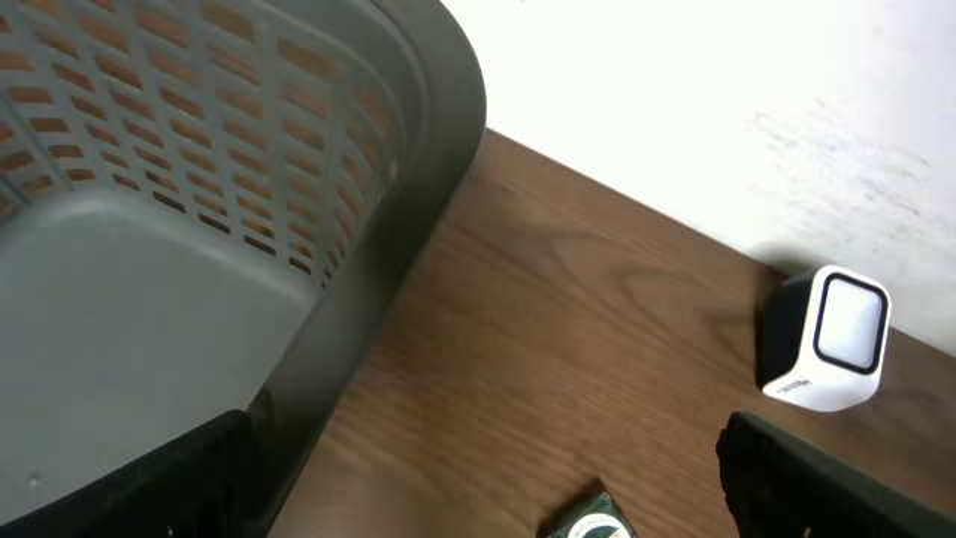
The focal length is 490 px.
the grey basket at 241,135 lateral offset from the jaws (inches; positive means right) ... -5
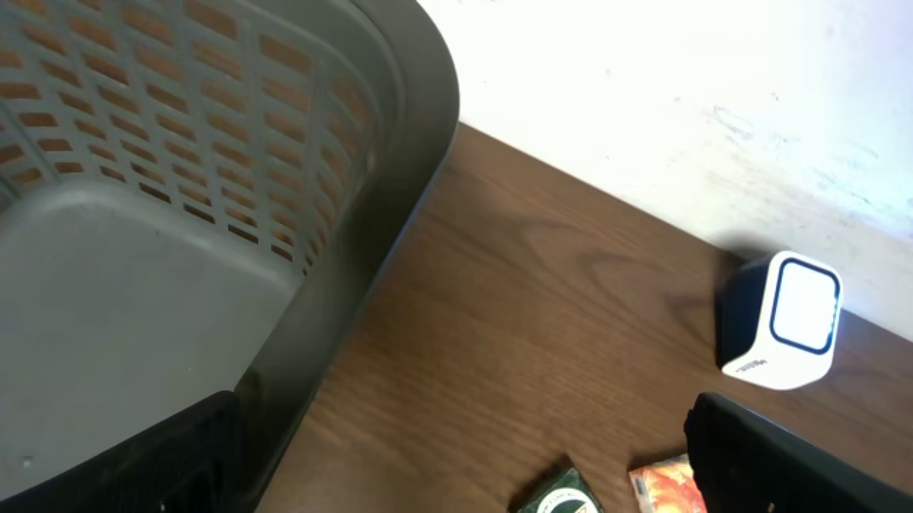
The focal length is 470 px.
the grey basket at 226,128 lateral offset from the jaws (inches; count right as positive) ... -5
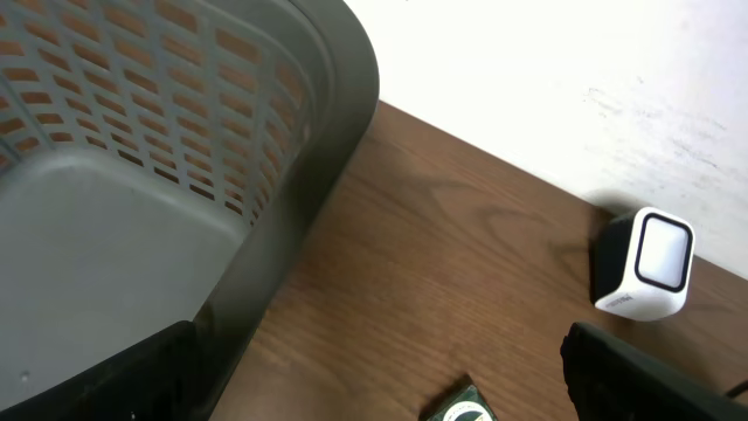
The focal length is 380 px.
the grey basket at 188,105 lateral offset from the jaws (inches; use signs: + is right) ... -5
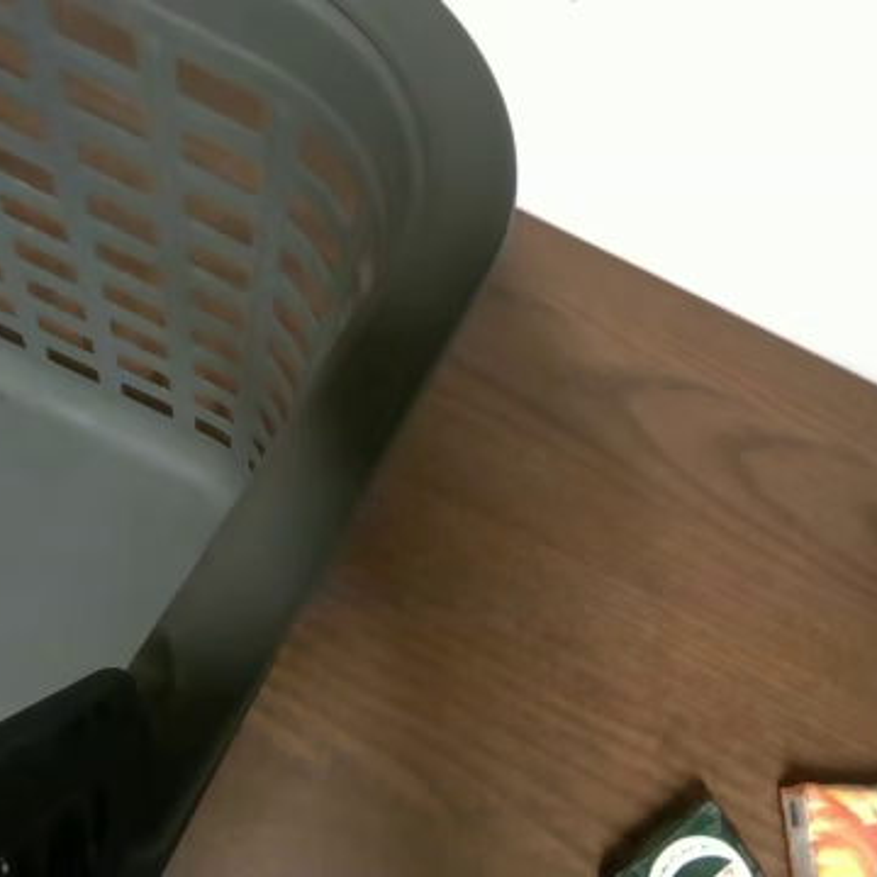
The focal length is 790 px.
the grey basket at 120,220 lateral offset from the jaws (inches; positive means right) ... -5
